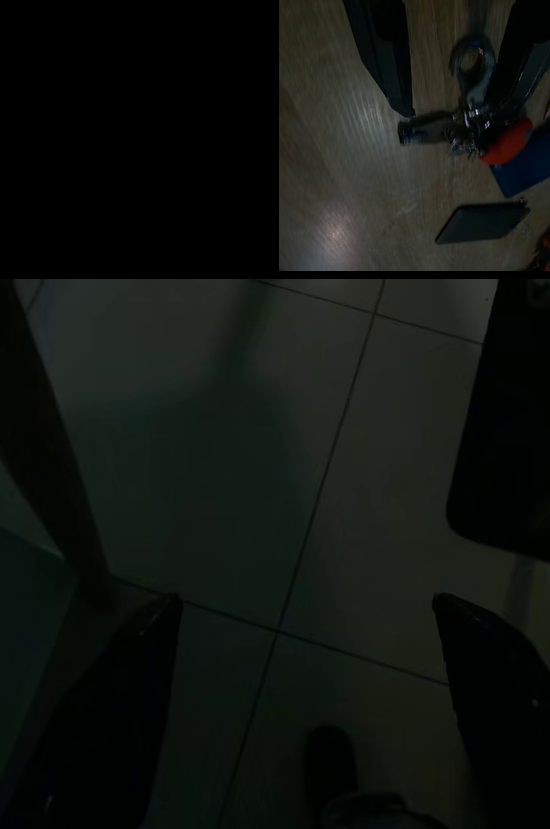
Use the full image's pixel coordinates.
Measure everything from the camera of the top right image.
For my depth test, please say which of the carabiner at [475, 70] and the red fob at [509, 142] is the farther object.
Probably the red fob.

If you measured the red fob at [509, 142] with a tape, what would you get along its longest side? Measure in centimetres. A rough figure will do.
4 cm, roughly.

